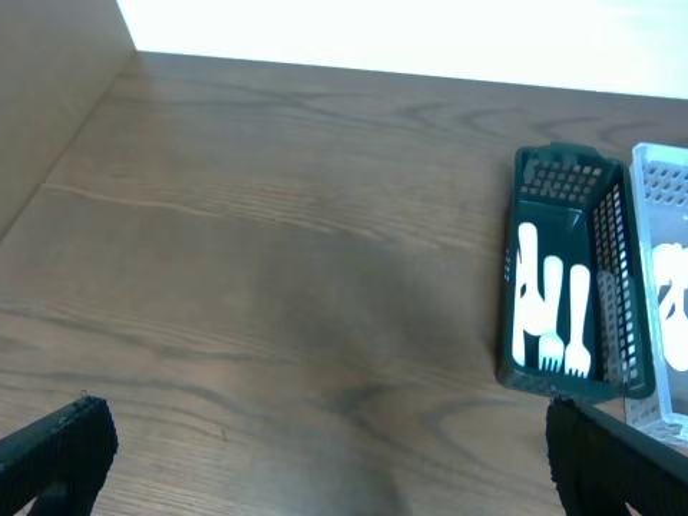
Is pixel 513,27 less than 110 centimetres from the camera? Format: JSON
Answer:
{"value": true}
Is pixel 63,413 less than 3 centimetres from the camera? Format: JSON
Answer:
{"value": false}
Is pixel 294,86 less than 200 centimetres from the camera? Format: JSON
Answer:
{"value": true}
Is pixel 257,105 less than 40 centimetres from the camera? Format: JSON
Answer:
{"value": false}
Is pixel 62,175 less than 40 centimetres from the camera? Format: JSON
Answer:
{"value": false}
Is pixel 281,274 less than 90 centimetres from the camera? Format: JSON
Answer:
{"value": true}
